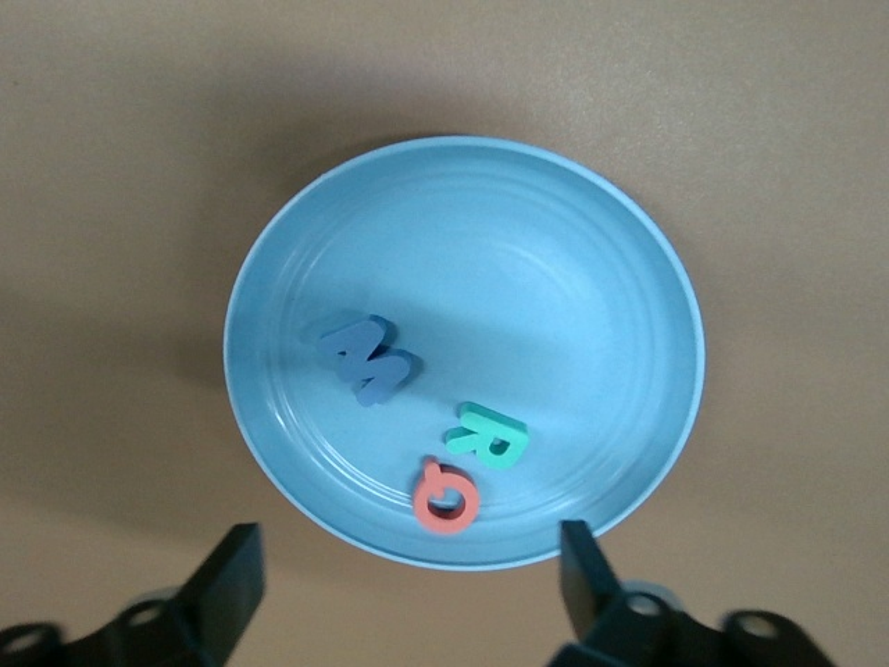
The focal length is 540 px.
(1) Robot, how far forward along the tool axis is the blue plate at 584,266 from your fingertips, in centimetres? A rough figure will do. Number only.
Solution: 6
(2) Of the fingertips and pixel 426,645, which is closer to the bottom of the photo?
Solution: Pixel 426,645
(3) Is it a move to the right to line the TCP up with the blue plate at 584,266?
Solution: Yes
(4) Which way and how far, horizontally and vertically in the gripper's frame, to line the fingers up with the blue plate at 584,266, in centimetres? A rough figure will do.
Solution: right by 7, up by 8
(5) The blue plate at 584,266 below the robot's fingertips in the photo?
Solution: No
